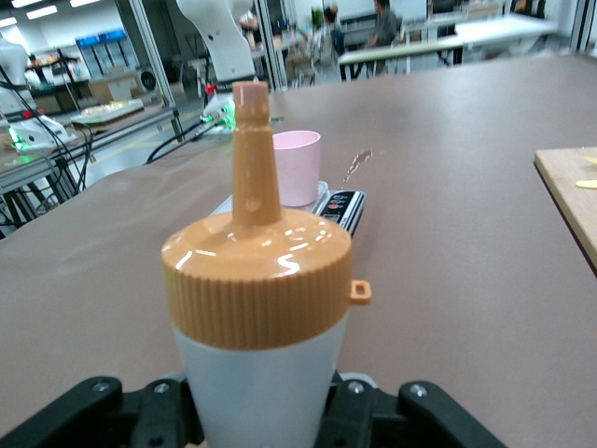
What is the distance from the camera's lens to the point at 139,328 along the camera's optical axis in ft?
1.216

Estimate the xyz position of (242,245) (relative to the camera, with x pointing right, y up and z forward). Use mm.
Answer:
(-14, -5, 84)

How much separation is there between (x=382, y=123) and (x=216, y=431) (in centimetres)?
88.2

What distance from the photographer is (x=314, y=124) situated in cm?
99.3

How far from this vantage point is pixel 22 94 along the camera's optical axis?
136.2 cm

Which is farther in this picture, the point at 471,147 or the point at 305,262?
the point at 471,147

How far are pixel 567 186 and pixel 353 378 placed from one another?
0.466m

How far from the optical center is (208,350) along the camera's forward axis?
82 mm

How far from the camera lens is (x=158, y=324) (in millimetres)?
372

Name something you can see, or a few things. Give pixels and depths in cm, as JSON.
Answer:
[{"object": "cup", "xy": [297, 165], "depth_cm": 43.4}, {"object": "bottle", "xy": [256, 308], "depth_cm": 7.6}, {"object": "scale", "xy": [339, 205], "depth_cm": 49.3}]

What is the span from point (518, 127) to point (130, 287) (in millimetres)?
744

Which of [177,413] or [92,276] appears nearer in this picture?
[177,413]

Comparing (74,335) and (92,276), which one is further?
(92,276)

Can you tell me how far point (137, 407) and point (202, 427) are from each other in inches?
1.03

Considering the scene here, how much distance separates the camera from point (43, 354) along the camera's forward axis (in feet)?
1.184

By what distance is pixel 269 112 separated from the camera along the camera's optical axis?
0.088 metres

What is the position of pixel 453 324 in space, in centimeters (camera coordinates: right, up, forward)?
(13.1, -8.5, 30.8)

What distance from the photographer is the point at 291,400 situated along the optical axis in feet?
0.294
